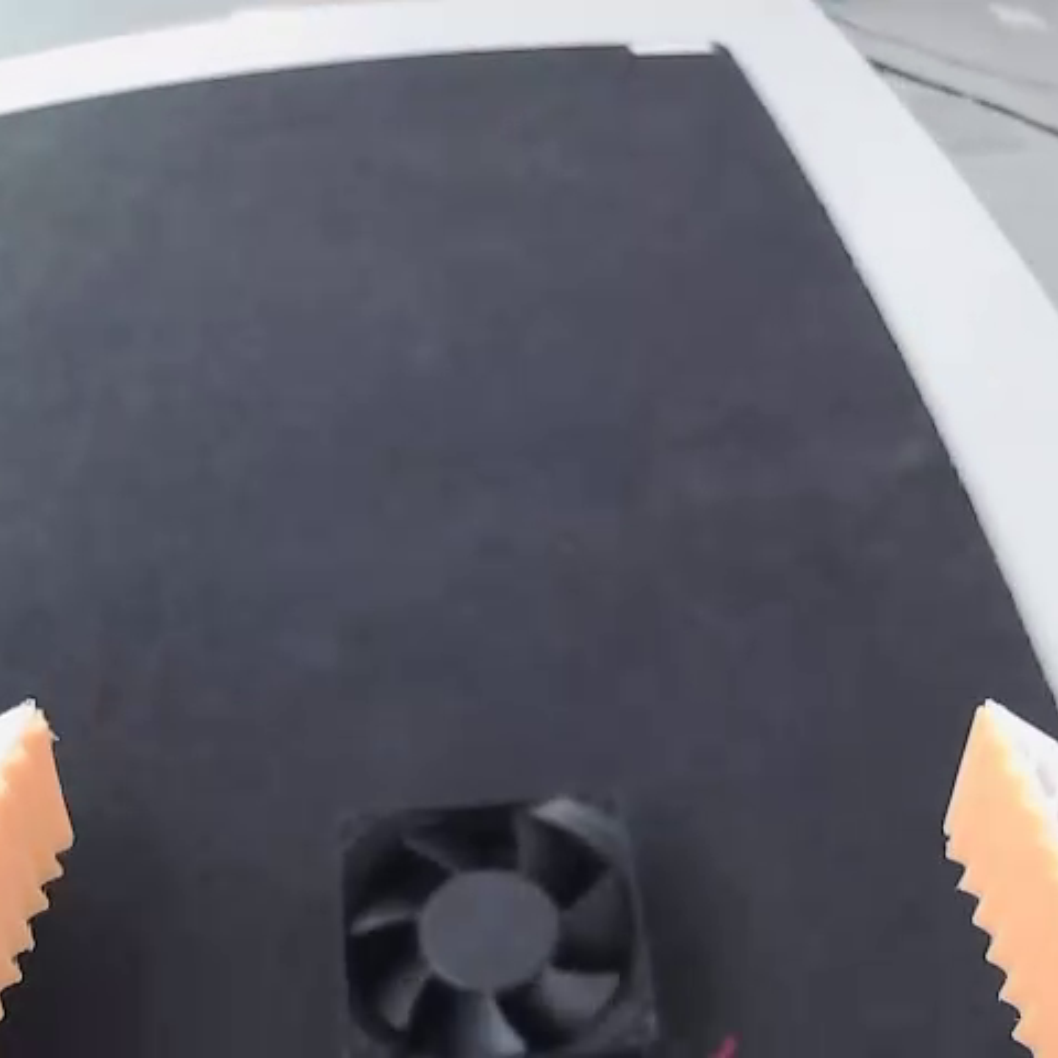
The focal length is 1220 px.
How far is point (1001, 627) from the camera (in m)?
0.463
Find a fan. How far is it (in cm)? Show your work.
Pixel: (490, 929)
Endpoints: (347, 948), (637, 921)
Size in the image = √((637 − 347)² + (948 − 921)²) = 291 px
Actual size ≈ 8.9 cm
Distance = focal length × actual size ÷ size in the image = 1220 × 8.9 ÷ 291 = 37.3 cm
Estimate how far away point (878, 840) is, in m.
0.400
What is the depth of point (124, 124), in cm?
81.3
